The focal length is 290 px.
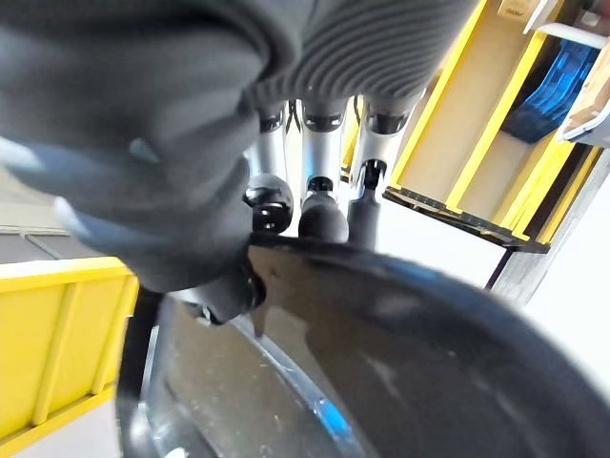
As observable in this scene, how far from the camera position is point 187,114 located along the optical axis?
4.8 cm

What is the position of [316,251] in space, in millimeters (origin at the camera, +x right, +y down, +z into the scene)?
(6, 4, 87)

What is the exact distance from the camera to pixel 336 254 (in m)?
0.08

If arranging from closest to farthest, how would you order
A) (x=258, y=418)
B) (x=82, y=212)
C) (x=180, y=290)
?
(x=82, y=212) → (x=180, y=290) → (x=258, y=418)

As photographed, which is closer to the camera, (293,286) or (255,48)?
(255,48)

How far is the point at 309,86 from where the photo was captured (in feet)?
0.23

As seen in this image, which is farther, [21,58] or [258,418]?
[258,418]

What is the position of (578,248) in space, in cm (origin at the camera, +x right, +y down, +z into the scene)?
(93.5, 3.3, 94.2)

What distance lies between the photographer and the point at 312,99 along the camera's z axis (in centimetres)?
7.4

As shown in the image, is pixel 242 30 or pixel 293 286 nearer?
pixel 242 30

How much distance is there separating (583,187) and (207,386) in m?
1.46

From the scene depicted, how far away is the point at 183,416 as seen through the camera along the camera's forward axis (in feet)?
0.52

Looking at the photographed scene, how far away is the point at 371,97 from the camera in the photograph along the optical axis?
0.303 ft

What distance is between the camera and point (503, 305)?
0.214ft

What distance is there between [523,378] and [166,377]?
0.550ft

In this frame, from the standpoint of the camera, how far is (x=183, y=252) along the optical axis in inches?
2.76

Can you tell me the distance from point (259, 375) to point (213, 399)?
0.157 feet

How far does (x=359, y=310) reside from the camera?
0.08 metres

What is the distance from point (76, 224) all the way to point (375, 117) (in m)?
0.11

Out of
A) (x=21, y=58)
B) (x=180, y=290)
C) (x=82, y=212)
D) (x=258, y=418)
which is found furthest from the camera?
(x=258, y=418)

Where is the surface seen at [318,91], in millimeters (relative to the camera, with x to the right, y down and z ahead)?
(5, -37, 71)

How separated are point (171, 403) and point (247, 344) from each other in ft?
0.28

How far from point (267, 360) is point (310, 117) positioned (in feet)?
0.34
